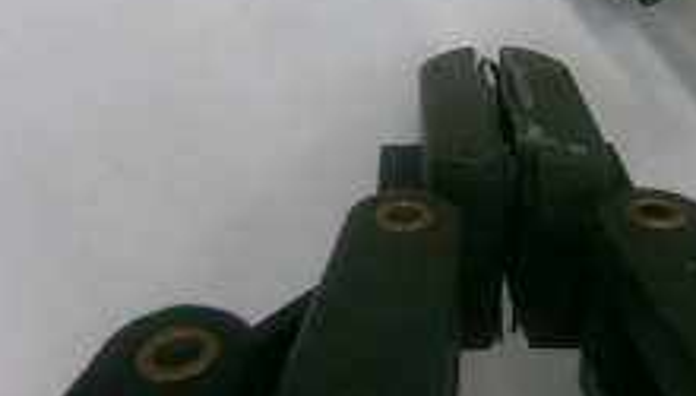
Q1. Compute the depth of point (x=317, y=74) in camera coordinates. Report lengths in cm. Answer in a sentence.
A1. The camera is separated from point (x=317, y=74) by 12 centimeters.

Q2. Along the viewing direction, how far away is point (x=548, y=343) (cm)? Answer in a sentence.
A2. From the lens, point (x=548, y=343) is about 8 centimeters away.

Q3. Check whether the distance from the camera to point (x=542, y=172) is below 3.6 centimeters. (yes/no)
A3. No.

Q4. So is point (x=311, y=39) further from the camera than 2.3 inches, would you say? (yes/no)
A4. Yes.

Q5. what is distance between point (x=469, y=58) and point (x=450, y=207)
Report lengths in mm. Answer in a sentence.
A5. In the real scene, point (x=469, y=58) and point (x=450, y=207) are separated by 42 millimeters, point to point.

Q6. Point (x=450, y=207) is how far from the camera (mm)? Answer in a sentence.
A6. The distance from the camera to point (x=450, y=207) is 74 millimeters.

